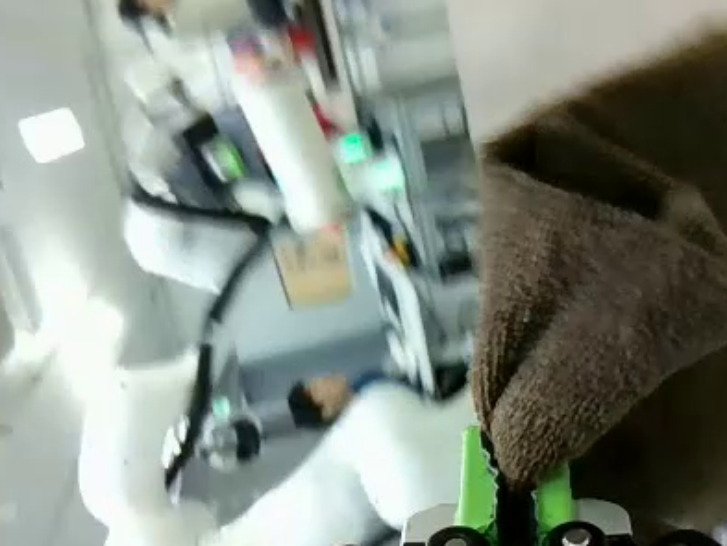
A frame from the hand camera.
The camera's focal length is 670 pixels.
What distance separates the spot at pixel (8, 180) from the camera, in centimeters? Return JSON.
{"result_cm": 346}
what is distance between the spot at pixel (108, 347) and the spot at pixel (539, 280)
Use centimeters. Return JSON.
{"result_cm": 464}
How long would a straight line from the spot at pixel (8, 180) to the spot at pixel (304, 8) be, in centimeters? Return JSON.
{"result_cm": 229}
